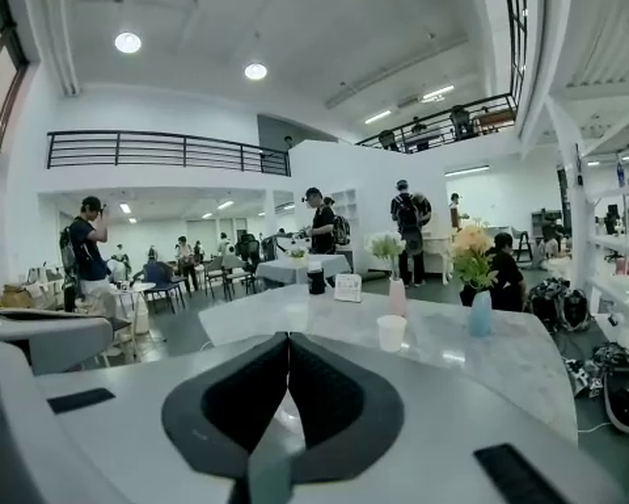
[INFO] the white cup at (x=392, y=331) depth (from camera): 0.476 metres
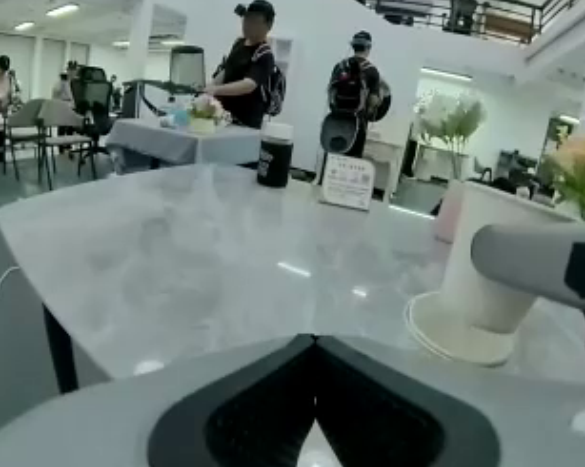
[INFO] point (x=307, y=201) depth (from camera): 0.662 metres
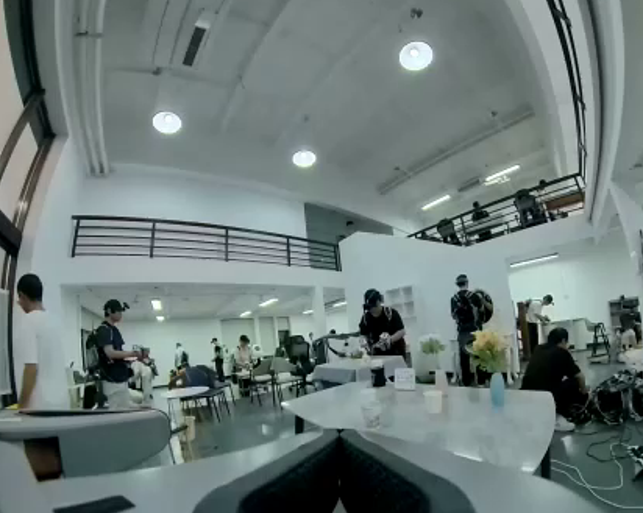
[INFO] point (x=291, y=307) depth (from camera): 6.710 metres
